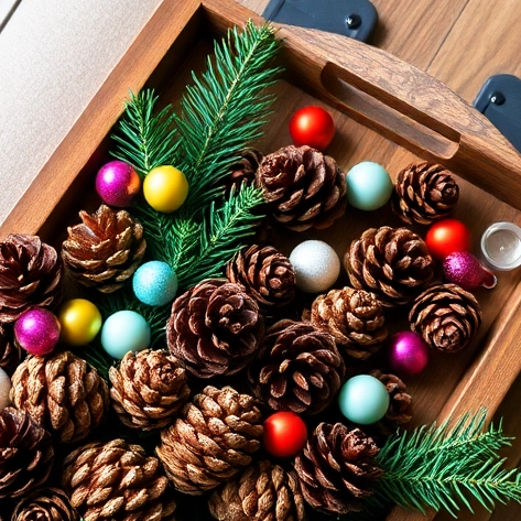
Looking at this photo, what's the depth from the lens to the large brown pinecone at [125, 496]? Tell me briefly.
Approximately 80.5 cm.

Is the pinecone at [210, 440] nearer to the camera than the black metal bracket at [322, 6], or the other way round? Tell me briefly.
The pinecone is closer to the camera.

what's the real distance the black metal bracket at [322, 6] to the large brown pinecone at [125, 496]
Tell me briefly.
Best guess: 34.4 cm.

